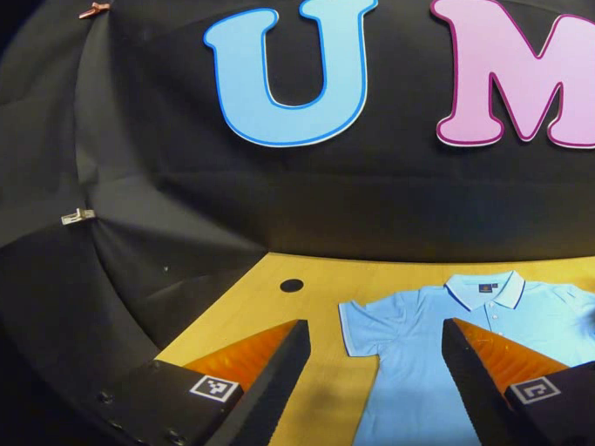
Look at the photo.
Give me the direct distance from the spot at (x=456, y=254) to the spot at (x=288, y=152). Give it in inches.
approximately 16.3 inches
Distance of the spot at (x=329, y=326) from the lens (inches)?
approximately 17.9 inches
Please compute the straight-line distance between the spot at (x=393, y=300) and the spot at (x=486, y=243). Give it in inches.
approximately 9.1 inches
Could you work out the distance between the spot at (x=329, y=326) and the spot at (x=565, y=176) (inches)?
approximately 20.4 inches
What's the distance from my viewpoint to the spot at (x=430, y=212) (inches)?
approximately 18.6 inches
